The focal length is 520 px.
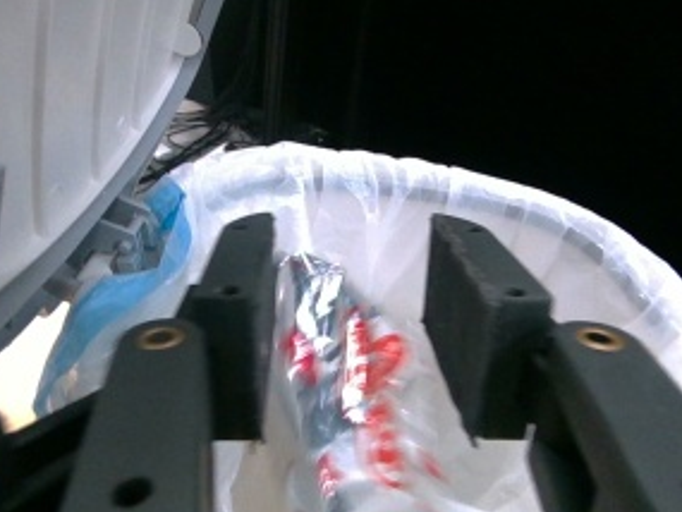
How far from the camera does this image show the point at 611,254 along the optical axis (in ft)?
0.74

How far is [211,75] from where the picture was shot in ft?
6.10

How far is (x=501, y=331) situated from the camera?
0.08 m

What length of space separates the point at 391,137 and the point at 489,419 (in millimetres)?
1433

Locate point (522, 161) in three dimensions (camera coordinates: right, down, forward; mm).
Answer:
(442, -231, 1292)

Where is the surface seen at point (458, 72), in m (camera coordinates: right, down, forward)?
(0.279, -0.438, 1.262)

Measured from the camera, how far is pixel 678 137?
107.1 centimetres

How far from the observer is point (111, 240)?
0.16 metres

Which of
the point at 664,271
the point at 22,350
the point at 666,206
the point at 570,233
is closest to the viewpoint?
the point at 664,271

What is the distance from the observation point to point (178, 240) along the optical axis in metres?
0.17

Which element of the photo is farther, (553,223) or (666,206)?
(666,206)

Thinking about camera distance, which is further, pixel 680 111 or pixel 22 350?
pixel 680 111

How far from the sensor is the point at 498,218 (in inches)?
9.96

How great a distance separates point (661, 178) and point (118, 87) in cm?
123.7

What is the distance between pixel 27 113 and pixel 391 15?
130.2 cm

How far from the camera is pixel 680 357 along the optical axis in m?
0.19

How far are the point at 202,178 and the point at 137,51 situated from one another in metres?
0.06
